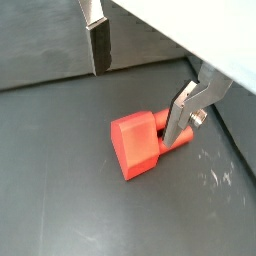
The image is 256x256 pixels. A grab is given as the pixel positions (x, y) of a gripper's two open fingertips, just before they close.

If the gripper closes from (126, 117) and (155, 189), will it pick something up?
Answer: Yes

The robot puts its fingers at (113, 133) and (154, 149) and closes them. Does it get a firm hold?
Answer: No

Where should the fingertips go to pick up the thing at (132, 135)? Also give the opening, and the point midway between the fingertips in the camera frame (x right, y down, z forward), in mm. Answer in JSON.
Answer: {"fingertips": [[102, 138], [167, 144]], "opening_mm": 80, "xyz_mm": [12, 12, 191]}

